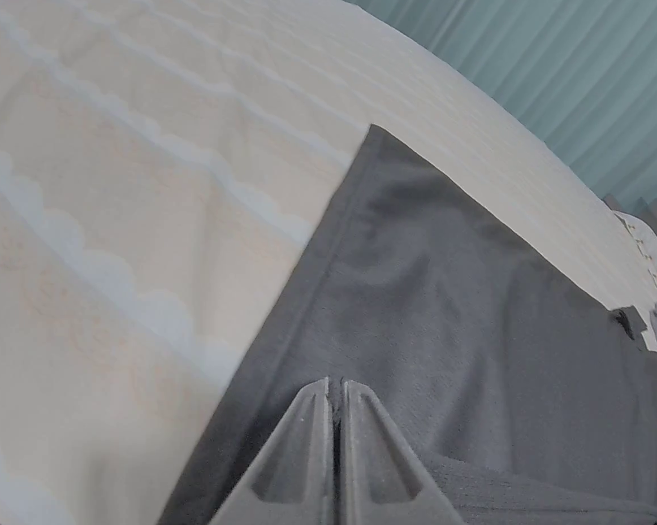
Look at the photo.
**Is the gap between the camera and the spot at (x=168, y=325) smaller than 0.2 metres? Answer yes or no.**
yes

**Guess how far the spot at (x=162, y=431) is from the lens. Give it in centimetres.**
7.9 centimetres

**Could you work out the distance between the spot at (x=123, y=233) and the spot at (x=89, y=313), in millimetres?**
36 millimetres

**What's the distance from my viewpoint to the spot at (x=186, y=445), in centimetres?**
8.0 centimetres

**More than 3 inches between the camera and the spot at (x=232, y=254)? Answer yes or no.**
yes

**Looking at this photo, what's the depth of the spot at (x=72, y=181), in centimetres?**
10.4 centimetres

